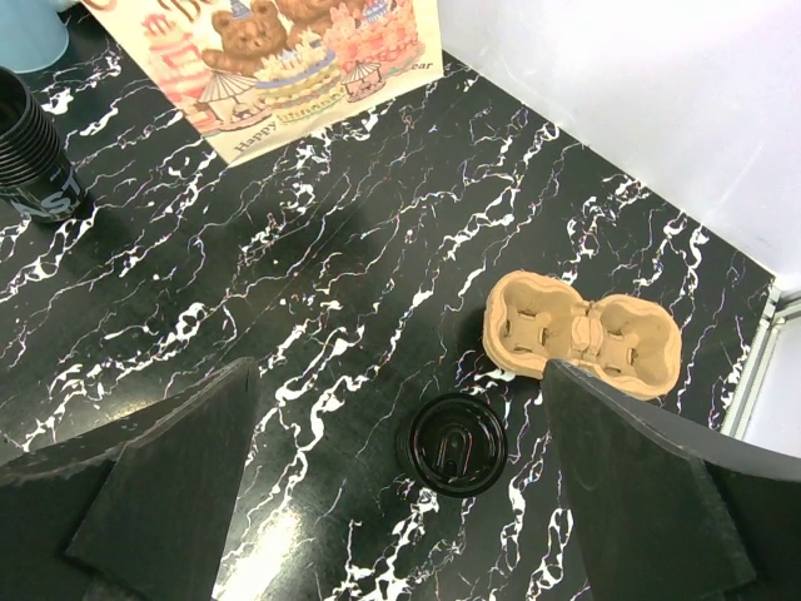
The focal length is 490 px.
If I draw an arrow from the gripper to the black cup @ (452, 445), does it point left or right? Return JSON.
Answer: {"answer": "right"}
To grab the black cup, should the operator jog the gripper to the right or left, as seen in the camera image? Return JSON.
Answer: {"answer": "right"}
